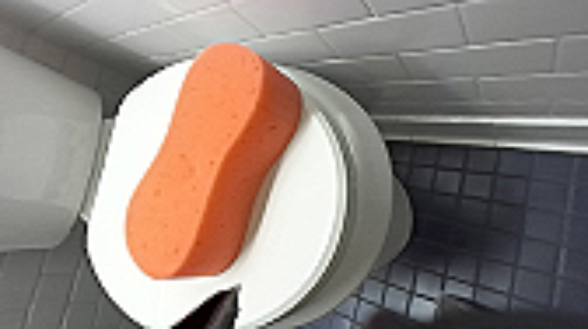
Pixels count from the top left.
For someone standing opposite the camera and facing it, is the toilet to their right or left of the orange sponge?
left

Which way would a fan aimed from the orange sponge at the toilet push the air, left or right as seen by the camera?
right

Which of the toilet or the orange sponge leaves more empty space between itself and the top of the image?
the toilet

